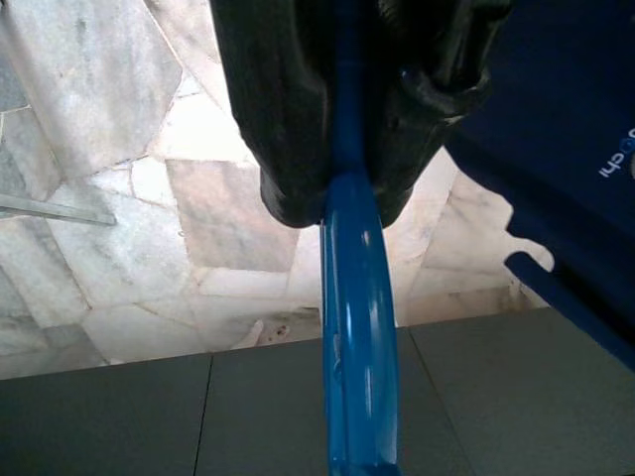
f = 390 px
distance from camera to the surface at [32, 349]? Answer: 0.892m
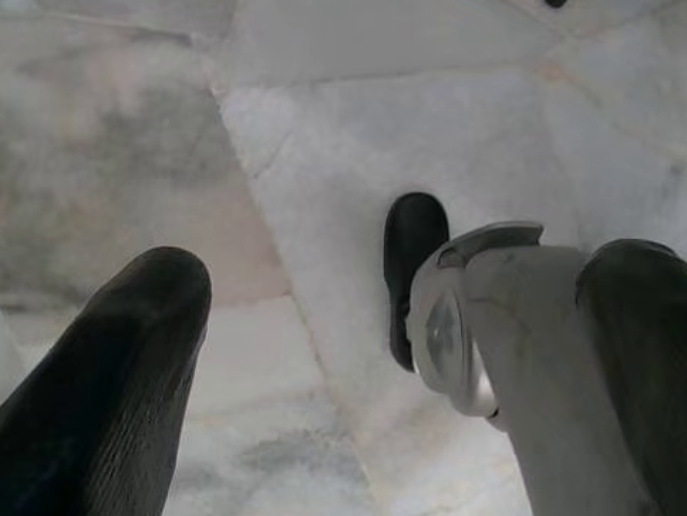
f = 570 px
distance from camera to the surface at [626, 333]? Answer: 0.084m
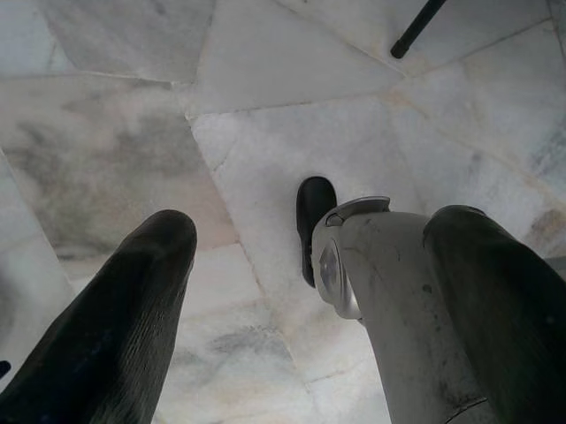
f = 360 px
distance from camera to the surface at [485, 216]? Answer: 0.091m
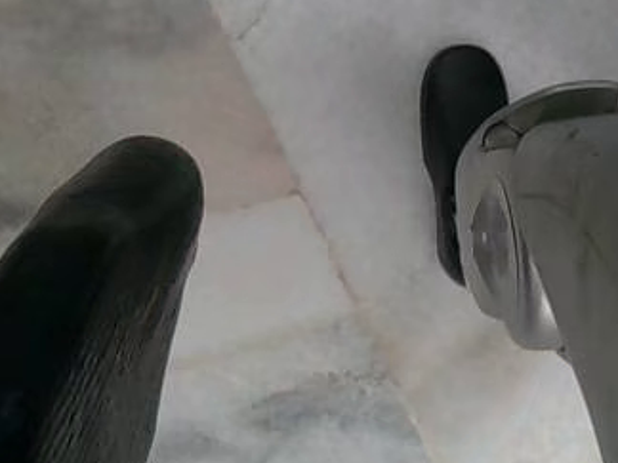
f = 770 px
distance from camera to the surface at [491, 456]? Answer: 0.635m
